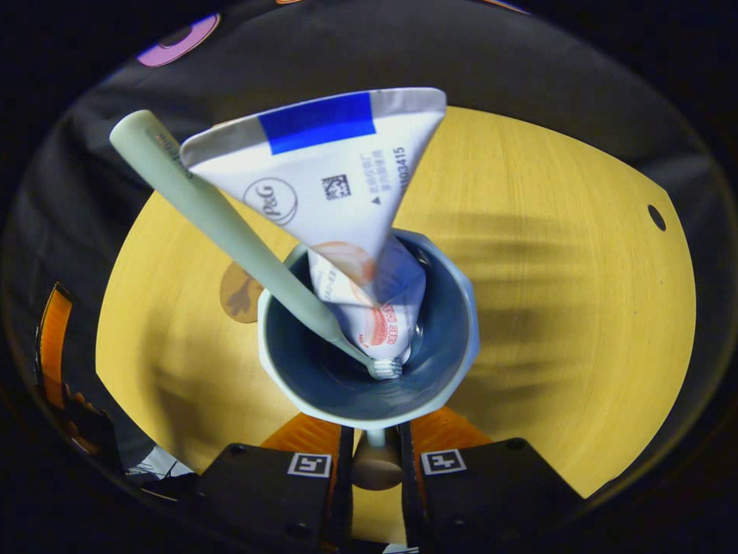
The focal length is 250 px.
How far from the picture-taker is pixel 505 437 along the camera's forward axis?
15.5cm

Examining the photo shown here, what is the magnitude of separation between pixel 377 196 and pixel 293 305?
5.1 centimetres

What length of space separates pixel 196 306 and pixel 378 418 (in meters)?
0.283

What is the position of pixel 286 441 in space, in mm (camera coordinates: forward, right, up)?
(74, -34, -74)

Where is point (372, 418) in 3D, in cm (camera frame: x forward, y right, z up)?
(7.3, 0.1, -5.6)

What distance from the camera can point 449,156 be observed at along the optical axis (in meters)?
0.271

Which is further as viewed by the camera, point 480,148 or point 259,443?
point 480,148

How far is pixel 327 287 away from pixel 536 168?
339 mm

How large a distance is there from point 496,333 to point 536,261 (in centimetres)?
9.6

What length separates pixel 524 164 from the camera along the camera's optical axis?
9.90 inches

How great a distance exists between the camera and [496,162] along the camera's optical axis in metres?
0.258

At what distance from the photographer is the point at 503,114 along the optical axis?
0.289 meters

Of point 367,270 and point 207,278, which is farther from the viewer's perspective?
point 207,278

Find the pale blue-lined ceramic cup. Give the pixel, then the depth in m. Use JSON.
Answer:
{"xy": [373, 401], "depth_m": 0.090}

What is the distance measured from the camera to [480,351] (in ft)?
0.630

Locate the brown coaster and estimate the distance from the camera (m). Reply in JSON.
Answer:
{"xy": [236, 294], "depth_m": 0.245}

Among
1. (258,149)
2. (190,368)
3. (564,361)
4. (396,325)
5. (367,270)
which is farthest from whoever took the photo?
(190,368)

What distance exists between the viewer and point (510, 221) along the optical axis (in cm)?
22.7

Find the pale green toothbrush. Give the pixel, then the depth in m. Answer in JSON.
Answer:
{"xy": [219, 223], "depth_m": 0.053}

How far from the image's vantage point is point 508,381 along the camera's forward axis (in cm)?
17.7
